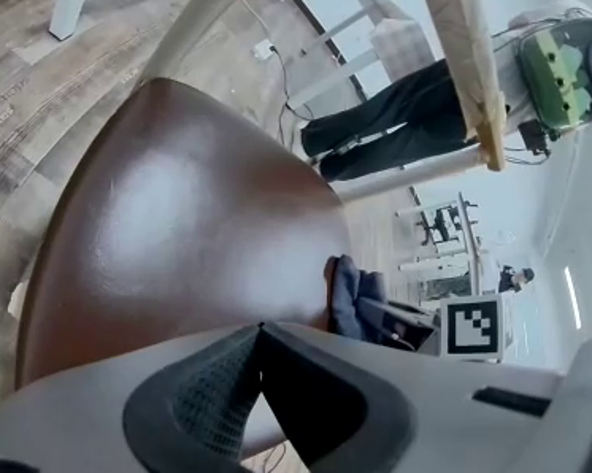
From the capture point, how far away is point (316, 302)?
11.81 inches

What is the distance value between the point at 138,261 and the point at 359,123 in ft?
3.403

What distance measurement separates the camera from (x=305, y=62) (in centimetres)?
158.0

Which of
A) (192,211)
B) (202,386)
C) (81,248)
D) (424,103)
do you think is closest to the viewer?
(202,386)

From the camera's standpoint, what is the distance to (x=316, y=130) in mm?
1041

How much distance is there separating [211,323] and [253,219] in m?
0.104

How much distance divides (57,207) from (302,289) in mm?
246

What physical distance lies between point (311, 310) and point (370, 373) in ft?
0.728

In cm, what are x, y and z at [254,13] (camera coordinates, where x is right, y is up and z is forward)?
(-21.6, 143.3, 115.0)

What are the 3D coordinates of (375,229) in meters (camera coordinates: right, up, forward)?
(0.650, 0.052, 1.956)

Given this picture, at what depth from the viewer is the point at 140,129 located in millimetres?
147

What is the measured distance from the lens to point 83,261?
0.110 metres

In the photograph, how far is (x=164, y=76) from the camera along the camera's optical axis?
16.8 centimetres

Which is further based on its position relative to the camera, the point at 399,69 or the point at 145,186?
the point at 399,69

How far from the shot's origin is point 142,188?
14.6 cm

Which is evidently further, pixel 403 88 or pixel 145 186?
pixel 403 88

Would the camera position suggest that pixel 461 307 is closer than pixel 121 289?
No

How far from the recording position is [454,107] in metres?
0.809

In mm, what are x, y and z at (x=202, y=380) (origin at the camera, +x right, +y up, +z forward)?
(-30, -49, 71)

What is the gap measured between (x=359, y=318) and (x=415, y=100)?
0.928 meters

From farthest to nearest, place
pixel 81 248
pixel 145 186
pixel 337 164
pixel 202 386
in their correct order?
1. pixel 337 164
2. pixel 145 186
3. pixel 81 248
4. pixel 202 386

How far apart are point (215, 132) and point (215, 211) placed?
80 mm

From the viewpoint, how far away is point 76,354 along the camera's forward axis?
0.326ft
